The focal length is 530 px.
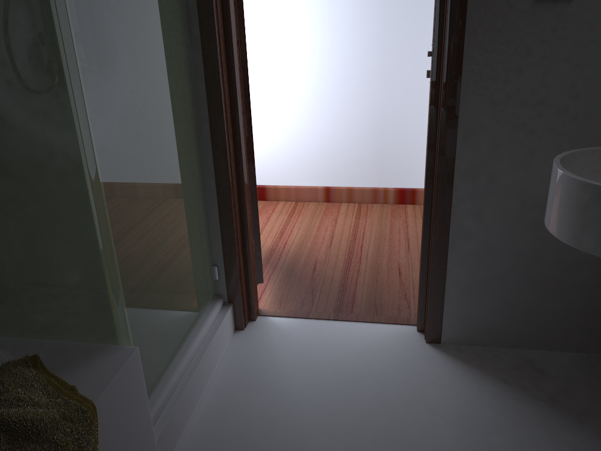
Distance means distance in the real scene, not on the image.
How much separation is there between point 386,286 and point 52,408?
1.68 meters

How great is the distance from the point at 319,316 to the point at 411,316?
0.40 metres

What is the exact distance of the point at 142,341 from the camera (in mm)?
1539

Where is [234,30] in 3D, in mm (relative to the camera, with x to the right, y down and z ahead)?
(-234, -688, 1870)

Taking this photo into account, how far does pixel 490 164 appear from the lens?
1.80 meters

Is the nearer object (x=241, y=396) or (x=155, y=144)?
(x=155, y=144)

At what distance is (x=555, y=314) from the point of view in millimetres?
1968

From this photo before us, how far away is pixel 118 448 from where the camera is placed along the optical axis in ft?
4.27

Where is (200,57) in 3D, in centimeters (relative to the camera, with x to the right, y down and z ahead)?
(-35, -58, 183)

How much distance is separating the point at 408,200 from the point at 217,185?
1835 millimetres

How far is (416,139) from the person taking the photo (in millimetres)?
3380

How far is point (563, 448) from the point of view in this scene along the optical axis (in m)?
1.59

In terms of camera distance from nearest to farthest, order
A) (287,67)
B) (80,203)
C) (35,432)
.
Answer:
(35,432), (80,203), (287,67)

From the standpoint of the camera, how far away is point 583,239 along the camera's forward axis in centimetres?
124

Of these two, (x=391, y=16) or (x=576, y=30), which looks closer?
(x=576, y=30)

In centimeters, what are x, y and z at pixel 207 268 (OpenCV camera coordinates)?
(-36, 17, 206)

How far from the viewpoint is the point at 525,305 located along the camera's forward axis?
6.48 feet

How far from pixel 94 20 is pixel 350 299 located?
161 centimetres

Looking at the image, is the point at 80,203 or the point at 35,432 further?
the point at 80,203

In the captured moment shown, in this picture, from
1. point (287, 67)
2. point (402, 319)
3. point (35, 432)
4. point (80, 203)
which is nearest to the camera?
point (35, 432)

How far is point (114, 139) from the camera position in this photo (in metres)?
1.35

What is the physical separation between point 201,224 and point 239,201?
7.6 inches

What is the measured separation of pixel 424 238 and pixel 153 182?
1029 mm
